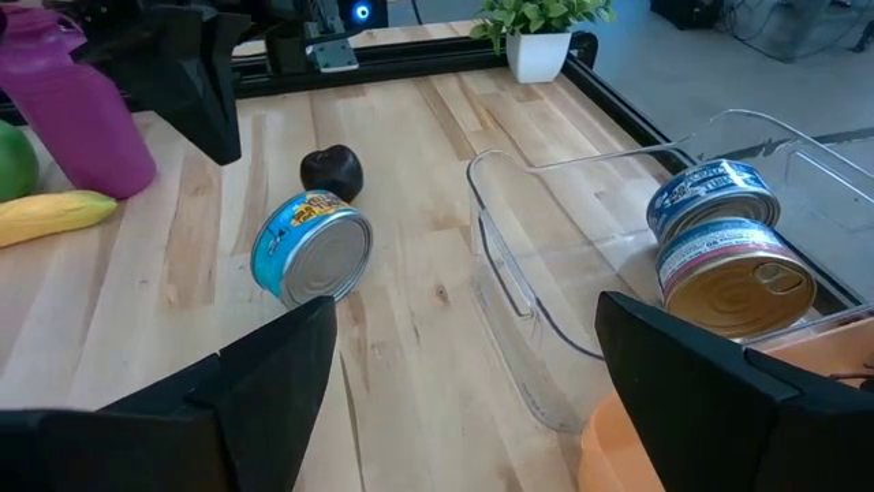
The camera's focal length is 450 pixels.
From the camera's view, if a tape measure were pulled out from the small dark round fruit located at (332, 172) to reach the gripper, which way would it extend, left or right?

Right.

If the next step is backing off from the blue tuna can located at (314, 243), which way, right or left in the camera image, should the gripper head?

Right.

